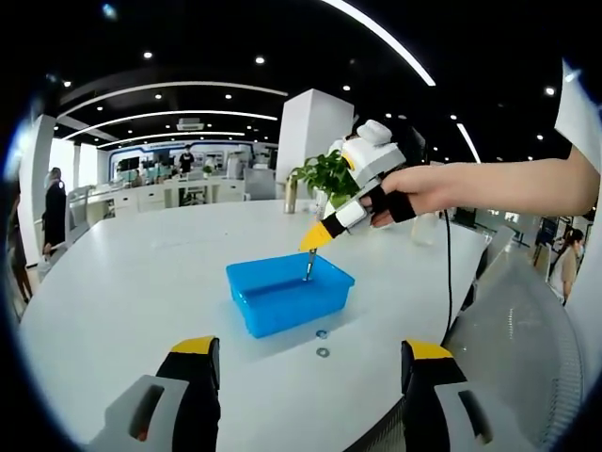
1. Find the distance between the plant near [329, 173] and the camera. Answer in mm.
736mm
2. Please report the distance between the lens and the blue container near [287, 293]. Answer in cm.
33.2cm
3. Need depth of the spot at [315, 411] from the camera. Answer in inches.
5.7in
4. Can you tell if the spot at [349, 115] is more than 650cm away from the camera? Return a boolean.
False
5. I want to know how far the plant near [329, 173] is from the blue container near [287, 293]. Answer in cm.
55.1cm
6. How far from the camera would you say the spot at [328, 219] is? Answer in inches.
9.6in
